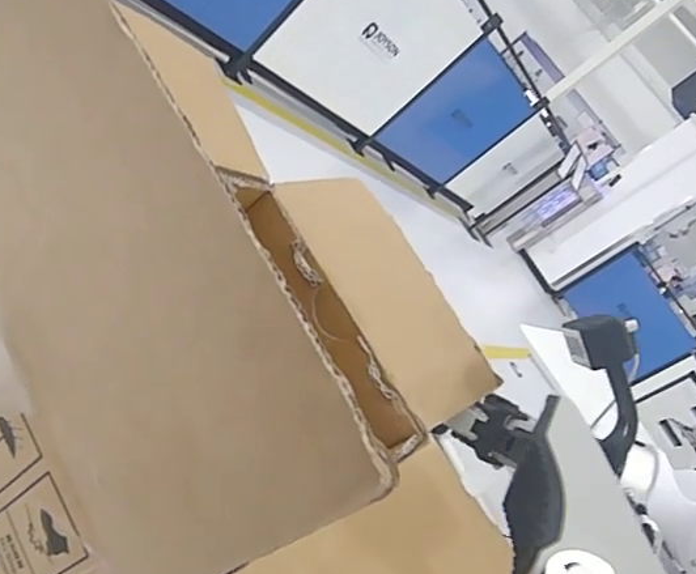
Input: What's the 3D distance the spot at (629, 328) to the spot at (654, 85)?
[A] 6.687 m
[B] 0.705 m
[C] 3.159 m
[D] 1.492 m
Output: [A]
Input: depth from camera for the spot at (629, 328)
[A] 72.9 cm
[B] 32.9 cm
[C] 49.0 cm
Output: [C]
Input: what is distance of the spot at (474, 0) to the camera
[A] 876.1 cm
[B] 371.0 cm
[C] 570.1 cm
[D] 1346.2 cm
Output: [B]
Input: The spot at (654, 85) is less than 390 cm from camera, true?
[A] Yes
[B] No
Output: [B]
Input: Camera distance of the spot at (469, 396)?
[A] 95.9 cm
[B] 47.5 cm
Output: [B]
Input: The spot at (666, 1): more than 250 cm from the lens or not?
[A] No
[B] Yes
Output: [B]
